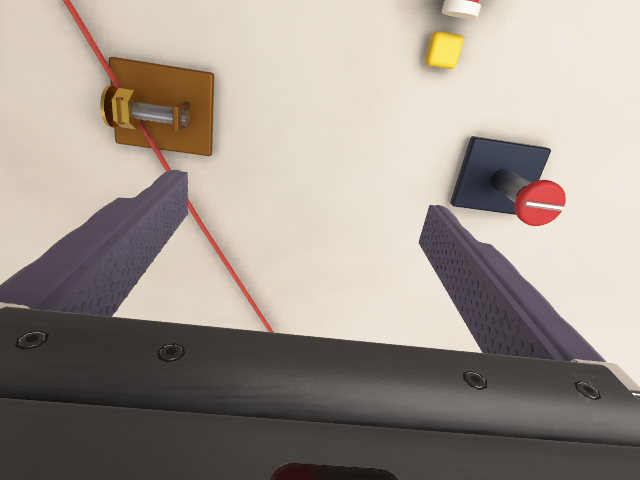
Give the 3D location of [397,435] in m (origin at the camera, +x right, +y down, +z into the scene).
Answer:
(0.012, 0.031, 0.061)

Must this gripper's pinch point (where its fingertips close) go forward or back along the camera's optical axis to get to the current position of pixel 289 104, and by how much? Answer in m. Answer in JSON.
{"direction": "forward", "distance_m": 0.190}

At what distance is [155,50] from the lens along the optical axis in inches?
14.62

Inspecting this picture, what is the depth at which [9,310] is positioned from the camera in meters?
0.073

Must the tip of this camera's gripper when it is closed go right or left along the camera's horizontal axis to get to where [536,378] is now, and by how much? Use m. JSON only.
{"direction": "right", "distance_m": 0.050}

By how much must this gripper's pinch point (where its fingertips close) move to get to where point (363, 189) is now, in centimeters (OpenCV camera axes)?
(5.6, -4.2, 23.3)

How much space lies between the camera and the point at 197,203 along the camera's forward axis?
0.441 metres

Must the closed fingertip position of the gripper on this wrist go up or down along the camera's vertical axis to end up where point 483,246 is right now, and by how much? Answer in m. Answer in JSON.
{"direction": "down", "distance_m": 0.020}

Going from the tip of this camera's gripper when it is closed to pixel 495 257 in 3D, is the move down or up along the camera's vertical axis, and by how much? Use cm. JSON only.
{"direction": "down", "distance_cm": 2.4}

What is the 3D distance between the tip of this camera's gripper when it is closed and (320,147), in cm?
22.7

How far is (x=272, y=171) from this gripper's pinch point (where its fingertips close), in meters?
0.233

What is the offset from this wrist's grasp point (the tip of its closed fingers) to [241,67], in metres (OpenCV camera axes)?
(-0.073, -0.156, 0.173)

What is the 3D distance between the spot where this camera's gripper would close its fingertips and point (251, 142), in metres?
0.234

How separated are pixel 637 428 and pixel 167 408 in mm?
84

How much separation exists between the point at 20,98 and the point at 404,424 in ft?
1.592

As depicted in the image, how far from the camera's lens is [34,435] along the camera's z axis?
5.2 centimetres

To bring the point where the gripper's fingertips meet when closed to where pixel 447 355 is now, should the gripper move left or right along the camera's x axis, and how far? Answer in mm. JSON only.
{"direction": "right", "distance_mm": 33}

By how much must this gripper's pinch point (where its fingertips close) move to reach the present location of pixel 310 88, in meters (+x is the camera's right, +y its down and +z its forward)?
(-0.004, -0.139, 0.184)

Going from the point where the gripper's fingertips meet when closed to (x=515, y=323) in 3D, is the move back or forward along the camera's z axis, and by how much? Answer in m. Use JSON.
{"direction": "back", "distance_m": 0.086}

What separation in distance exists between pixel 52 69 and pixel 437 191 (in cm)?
42.2
